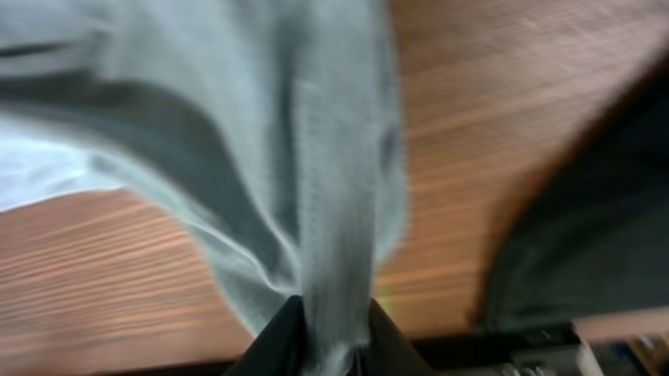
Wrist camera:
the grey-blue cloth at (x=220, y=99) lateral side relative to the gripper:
left
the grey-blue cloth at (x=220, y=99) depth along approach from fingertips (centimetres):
4.8
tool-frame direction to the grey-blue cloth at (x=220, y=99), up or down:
up
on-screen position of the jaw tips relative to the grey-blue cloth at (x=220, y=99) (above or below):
below
